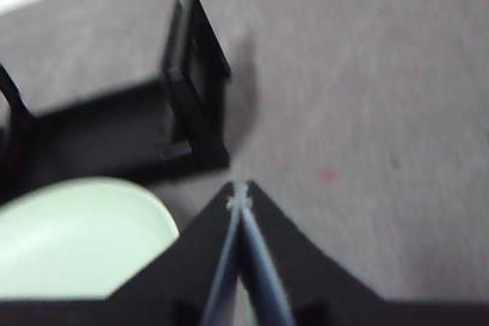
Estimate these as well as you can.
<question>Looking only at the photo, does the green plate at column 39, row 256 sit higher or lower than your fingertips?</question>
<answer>lower</answer>
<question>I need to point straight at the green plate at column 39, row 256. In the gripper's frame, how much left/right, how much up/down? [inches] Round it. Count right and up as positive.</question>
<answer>[-5, -6]</answer>
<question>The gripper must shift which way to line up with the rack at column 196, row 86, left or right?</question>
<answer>left</answer>
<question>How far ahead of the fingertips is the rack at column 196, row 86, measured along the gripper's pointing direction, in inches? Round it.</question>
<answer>8</answer>
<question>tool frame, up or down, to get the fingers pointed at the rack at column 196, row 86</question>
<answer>down</answer>
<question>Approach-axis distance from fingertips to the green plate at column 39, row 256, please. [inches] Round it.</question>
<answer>7</answer>
